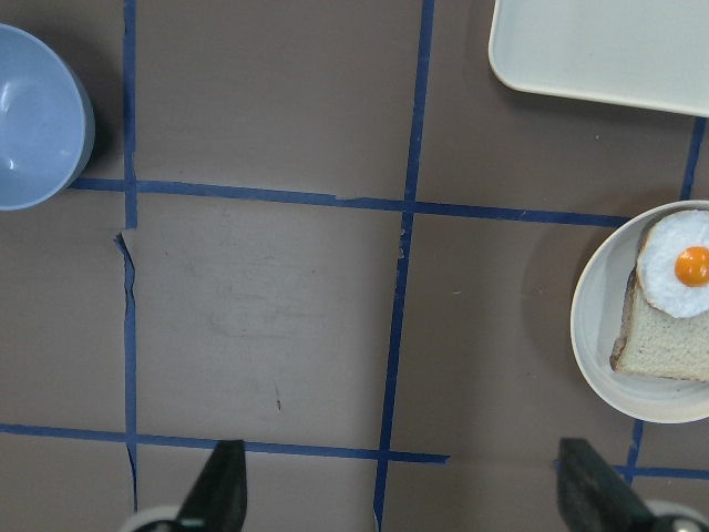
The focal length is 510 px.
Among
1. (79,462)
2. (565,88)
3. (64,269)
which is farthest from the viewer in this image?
(79,462)

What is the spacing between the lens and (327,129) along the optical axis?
43.6 centimetres

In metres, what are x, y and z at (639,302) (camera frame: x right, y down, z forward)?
(0.244, 0.032, 0.445)

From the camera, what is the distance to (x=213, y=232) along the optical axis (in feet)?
1.484

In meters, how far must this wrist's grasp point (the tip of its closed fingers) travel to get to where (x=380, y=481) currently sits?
0.373

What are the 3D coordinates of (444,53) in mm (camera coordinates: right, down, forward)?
(71, -175, 425)

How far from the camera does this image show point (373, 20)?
1.376 ft

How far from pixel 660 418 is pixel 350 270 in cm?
31.3

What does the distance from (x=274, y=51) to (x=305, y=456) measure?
368 mm

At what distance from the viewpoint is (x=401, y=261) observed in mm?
458

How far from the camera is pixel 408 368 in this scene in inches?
18.82

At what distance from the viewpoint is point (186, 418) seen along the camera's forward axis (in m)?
0.487

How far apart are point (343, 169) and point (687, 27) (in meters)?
0.306

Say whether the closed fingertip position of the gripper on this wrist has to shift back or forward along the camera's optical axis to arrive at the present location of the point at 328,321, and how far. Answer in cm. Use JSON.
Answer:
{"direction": "forward", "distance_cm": 30.9}

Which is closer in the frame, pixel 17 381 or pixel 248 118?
pixel 248 118

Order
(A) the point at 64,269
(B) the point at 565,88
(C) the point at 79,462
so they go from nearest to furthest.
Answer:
(B) the point at 565,88, (A) the point at 64,269, (C) the point at 79,462

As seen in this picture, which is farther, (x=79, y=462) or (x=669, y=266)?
(x=79, y=462)

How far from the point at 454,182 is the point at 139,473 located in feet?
1.340

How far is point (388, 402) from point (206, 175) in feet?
0.869

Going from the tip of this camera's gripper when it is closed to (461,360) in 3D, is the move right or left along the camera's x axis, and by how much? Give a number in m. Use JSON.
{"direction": "right", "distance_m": 0.083}

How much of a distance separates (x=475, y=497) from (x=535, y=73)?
1.301 ft

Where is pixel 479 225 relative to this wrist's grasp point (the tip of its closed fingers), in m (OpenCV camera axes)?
(0.094, -0.093, 0.292)

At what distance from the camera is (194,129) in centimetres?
43.6

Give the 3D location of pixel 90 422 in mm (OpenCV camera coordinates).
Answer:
(-256, 150, 487)

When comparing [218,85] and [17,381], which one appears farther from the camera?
[17,381]

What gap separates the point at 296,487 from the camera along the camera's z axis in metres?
0.501

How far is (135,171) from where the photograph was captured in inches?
17.40
